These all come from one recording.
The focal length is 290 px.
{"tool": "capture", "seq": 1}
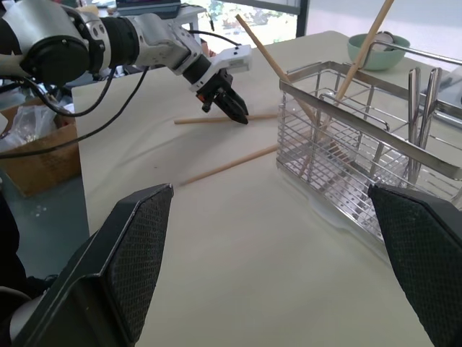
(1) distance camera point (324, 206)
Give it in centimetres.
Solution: 35.4 centimeters or so.
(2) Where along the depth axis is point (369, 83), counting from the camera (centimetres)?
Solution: Roughly 29.9 centimeters.
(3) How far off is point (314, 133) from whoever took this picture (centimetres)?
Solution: About 31.4 centimeters from the camera.
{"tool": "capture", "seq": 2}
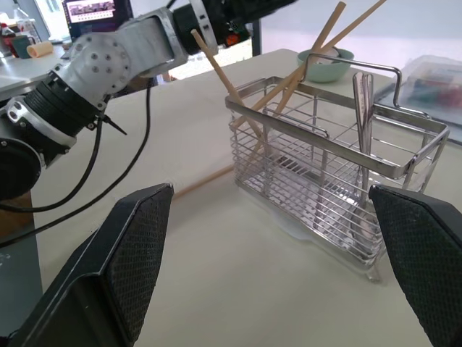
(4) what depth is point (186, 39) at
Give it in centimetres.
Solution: It's roughly 29.4 centimeters from the lens.
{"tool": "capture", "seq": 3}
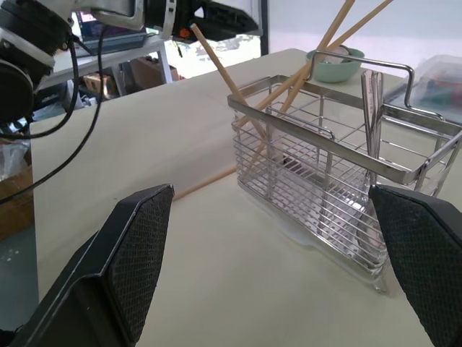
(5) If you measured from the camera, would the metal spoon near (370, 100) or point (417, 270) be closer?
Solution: Point (417, 270) is closest.
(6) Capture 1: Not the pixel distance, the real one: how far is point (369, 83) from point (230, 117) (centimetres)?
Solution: It's about 25.5 centimeters.
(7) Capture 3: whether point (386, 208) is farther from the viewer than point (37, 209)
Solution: No
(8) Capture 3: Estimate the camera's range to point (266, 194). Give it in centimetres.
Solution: 36.7 centimeters or so.
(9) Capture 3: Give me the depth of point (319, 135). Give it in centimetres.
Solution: About 22.6 centimeters from the camera.
